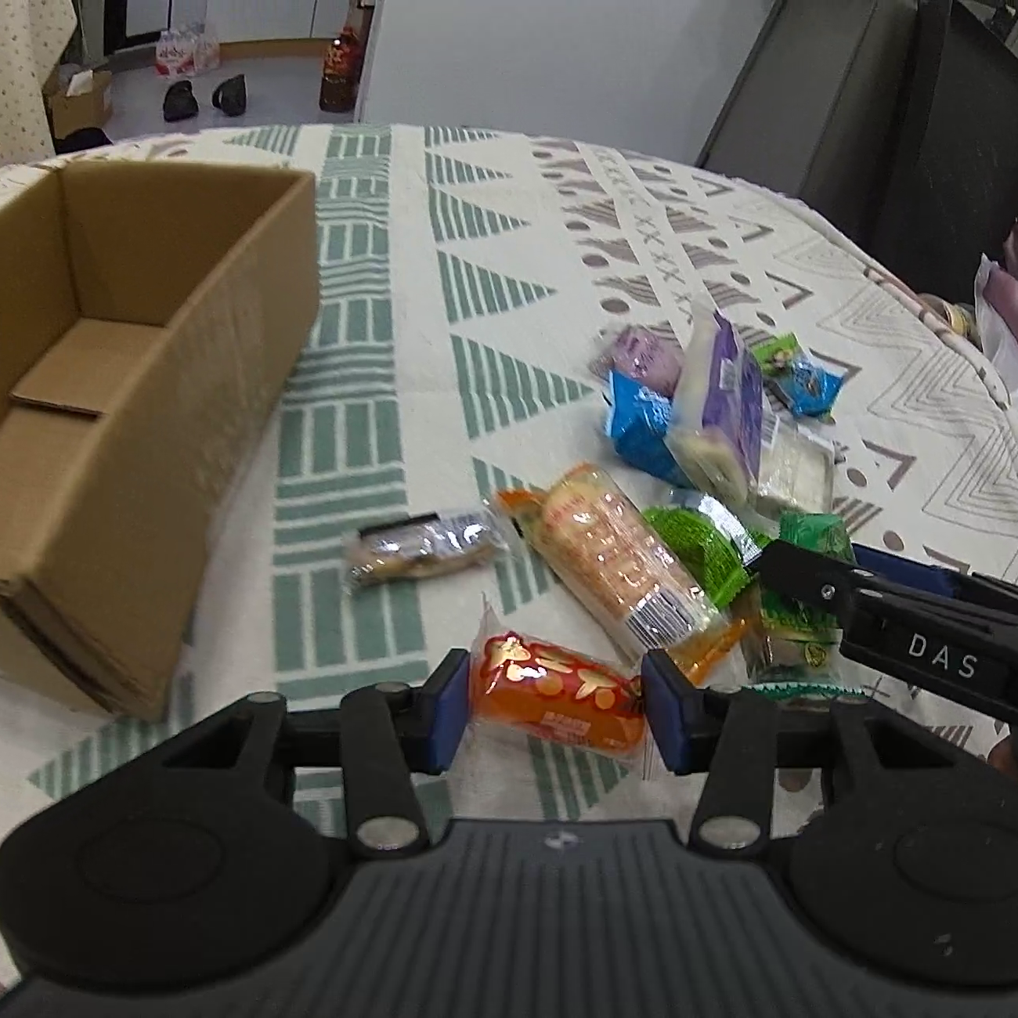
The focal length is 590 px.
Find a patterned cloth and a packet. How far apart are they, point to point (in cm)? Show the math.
Patterned cloth: pixel (477, 259), depth ≈ 34.1 cm
Packet: pixel (586, 528), depth ≈ 22.2 cm
Gap across the image ≈ 18.0 cm
Depth gap = 34.1 - 22.2 = 11.9 cm
Total distance = √(gap across the image² + depth gap²) = √(18.0² + 11.9²) = 21.6 cm
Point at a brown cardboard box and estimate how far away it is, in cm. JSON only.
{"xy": [128, 315], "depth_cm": 23.2}
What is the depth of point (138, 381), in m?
0.111
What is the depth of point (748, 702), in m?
0.091
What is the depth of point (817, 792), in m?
0.201
